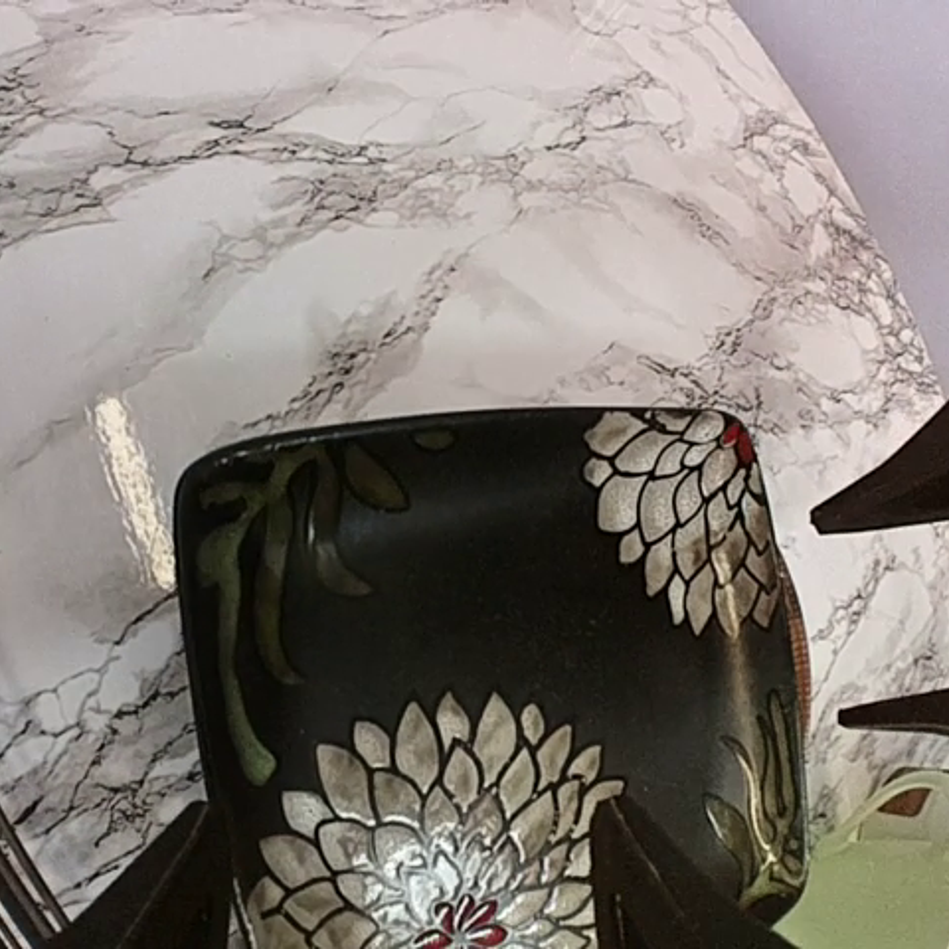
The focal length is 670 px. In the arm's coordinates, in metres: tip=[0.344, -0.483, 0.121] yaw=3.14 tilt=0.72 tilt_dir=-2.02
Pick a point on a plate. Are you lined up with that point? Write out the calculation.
Plate: at (477, 623)
Going straight down, the gripper lands at: (318, 765)
Offset right in the image ≈ 0.046 m
Offset up in the image ≈ 0.035 m
Image right, in the arm's axes = (cos(yaw), sin(yaw)) = (cos(3.14), sin(3.14)) = (-1.000, 0.002)
Image up, in the arm's axes = (-sin(yaw), cos(yaw)) = (-0.002, -1.000)
Move = offset right × image right + offset up × image up = 0.046 × (-1.000, 0.002) + 0.035 × (-0.002, -1.000) = (-0.046, -0.035) m
New position = tip + move = (0.344, -0.483) + (-0.046, -0.035) = (0.298, -0.518) m
Distance to move = √((-0.046)² + (-0.035)²) = 0.058 m
Lined up (within 0.02 m)? 0.058 ≥ 0.02, so no
